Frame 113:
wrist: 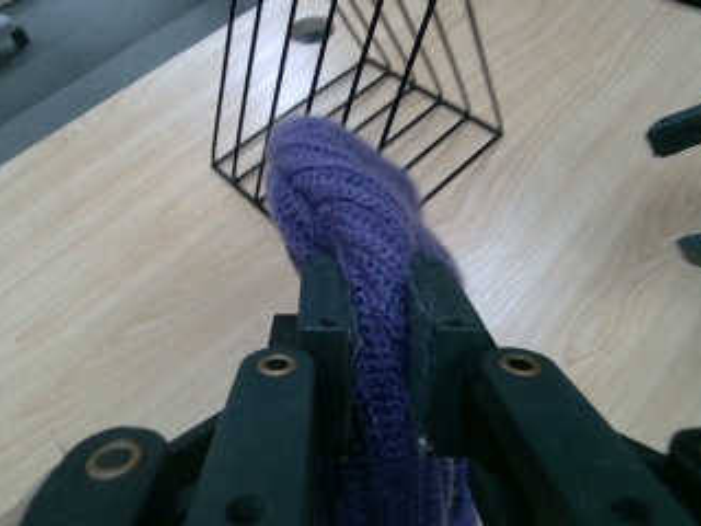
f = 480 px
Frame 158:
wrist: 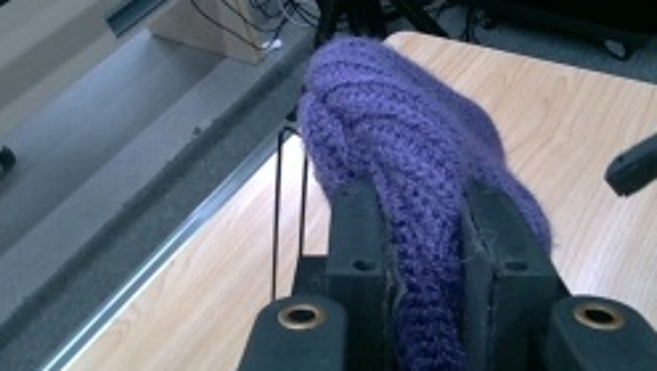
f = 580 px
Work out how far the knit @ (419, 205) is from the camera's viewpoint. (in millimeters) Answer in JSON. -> {"result_mm": 96}
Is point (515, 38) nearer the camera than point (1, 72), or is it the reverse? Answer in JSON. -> {"result": "point (1, 72)"}
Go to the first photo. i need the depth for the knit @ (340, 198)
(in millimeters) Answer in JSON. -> {"result_mm": 113}
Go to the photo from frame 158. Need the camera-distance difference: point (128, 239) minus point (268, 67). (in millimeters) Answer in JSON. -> {"result_mm": -341}
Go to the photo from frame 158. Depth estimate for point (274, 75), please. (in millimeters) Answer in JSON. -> {"result_mm": 1784}
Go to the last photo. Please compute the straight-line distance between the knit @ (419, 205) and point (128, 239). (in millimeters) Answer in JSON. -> {"result_mm": 1482}
